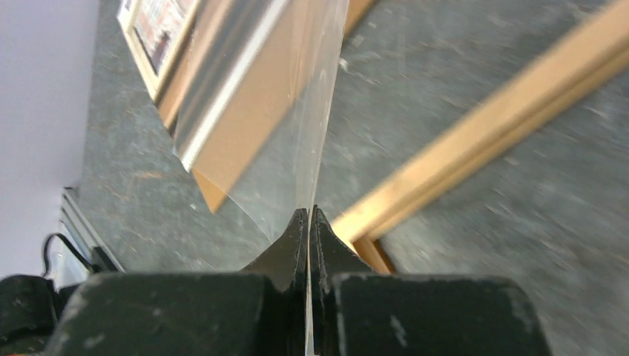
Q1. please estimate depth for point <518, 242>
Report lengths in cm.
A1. 15.7

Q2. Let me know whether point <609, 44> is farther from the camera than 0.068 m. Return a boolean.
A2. true

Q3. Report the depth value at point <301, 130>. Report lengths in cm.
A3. 24.7

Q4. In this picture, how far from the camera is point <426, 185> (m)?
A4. 0.167

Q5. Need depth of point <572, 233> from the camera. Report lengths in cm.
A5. 14.4

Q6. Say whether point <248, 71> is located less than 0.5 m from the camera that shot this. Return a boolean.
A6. true

